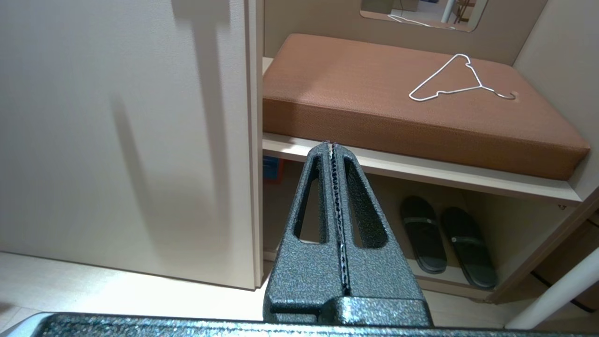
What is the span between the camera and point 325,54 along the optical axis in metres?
0.808

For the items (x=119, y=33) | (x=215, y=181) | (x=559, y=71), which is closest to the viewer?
(x=119, y=33)

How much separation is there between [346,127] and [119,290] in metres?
0.729

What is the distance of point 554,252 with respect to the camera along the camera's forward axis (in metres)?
0.753

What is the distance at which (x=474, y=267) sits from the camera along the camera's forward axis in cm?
79.4

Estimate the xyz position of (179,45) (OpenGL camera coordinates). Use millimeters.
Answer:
(-171, 173, -423)

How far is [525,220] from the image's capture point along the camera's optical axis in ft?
2.389

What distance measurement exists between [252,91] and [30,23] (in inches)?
12.48

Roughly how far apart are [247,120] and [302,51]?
1.332 ft

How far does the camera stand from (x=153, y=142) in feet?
1.741

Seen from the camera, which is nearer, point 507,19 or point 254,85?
point 254,85

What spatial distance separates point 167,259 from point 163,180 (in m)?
0.287

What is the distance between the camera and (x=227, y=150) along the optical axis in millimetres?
526

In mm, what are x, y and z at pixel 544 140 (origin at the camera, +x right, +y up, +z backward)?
(476, 57, -590)

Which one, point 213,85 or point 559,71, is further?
point 559,71

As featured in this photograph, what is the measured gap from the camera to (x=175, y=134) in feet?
1.688

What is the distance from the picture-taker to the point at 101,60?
446 mm

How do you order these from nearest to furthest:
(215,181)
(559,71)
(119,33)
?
1. (119,33)
2. (215,181)
3. (559,71)

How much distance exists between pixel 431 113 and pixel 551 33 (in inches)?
18.23

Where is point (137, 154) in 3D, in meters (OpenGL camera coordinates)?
(-0.301, 0.027, -0.553)

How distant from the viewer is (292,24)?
3.039 ft

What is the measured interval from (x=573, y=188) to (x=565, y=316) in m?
0.402

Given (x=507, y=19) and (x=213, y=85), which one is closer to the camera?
(x=213, y=85)
